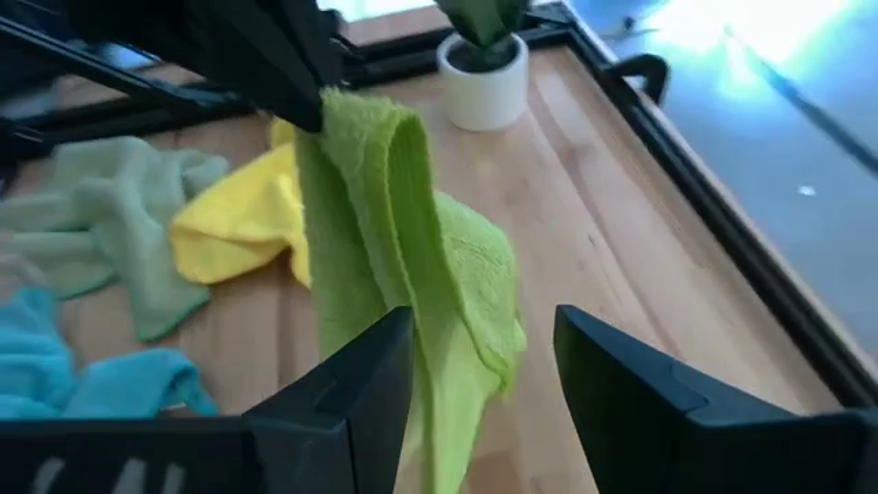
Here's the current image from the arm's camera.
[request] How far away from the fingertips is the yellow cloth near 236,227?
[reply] 370 millimeters
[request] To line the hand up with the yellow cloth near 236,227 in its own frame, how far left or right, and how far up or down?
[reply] 206 millimeters to the left / 71 millimeters down
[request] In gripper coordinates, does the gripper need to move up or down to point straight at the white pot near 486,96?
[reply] up
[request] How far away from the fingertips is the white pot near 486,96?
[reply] 426 millimeters
